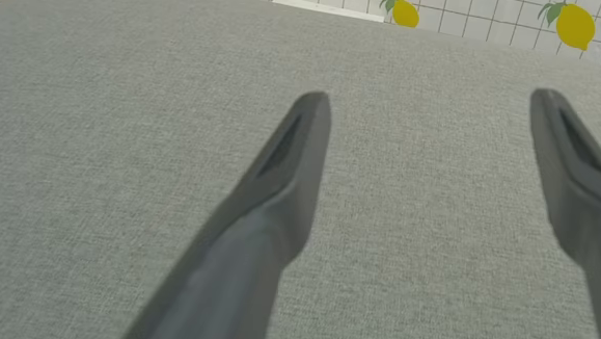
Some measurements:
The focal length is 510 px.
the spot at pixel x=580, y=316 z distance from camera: 9 inches.
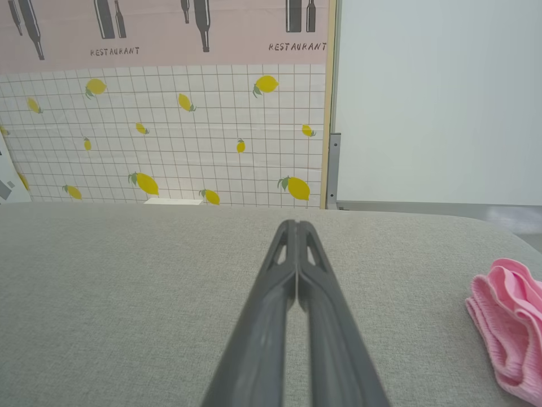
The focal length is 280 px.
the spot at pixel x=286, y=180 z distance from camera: 40 inches.
